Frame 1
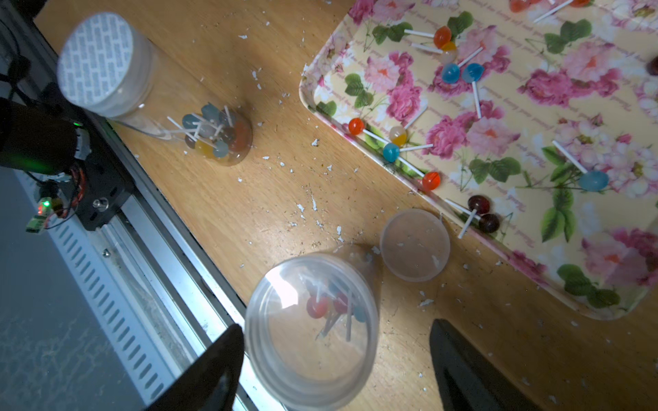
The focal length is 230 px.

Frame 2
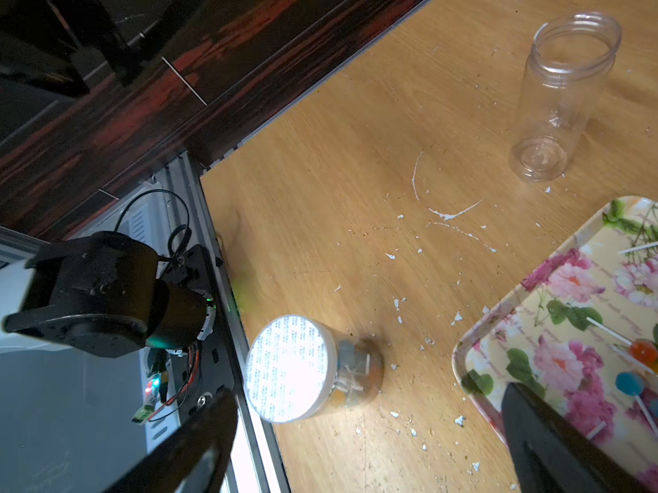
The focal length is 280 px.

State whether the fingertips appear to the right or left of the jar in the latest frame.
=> left
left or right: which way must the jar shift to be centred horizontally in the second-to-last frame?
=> right
